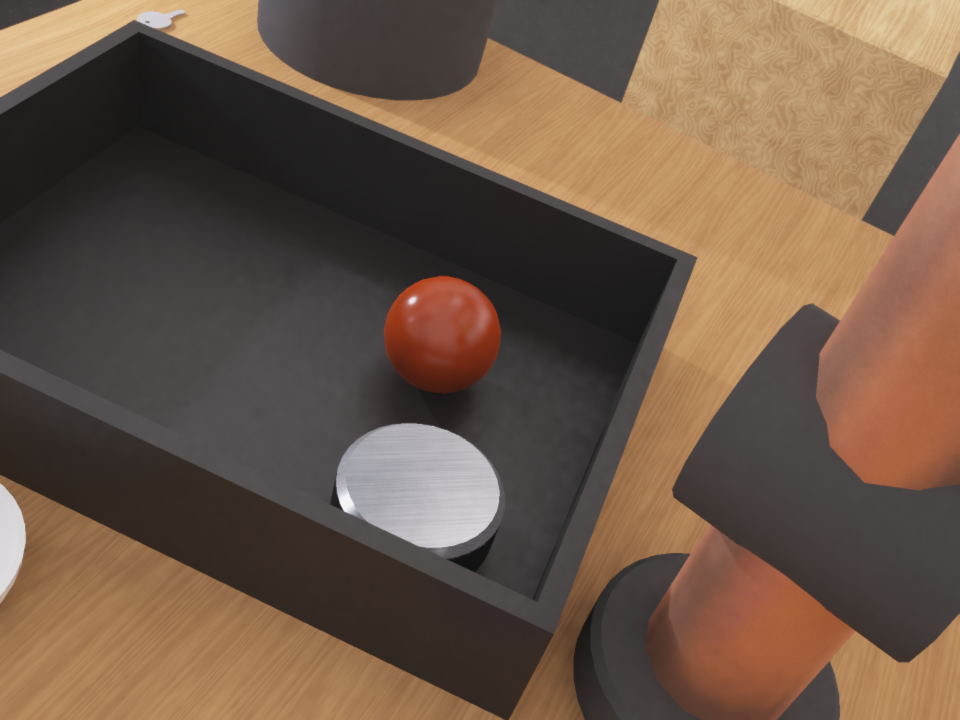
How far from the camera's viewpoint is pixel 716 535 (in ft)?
1.38

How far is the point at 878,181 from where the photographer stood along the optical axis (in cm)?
140.7

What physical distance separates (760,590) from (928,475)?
0.09 meters

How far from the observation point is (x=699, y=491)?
38.4 centimetres

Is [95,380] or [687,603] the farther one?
[95,380]

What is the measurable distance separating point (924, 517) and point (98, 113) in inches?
21.89

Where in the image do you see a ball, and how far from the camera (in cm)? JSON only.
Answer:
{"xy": [442, 335], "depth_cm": 56.1}

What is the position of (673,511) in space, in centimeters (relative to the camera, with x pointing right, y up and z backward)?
(11.0, -8.6, -58.8)

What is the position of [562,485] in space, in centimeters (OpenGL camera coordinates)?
(4.6, -7.0, -57.9)

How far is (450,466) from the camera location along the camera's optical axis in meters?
0.52

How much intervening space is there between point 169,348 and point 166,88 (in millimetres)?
212

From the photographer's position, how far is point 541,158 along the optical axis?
826 millimetres

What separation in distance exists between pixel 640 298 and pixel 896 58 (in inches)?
33.44

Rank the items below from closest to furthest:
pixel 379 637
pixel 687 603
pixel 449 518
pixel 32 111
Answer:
pixel 687 603, pixel 379 637, pixel 449 518, pixel 32 111

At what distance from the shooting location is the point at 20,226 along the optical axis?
62.5cm

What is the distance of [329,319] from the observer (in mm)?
631

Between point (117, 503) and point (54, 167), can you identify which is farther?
point (54, 167)

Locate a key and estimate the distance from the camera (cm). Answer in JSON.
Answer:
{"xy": [159, 19], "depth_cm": 83.6}

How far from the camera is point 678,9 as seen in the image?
55.66 inches
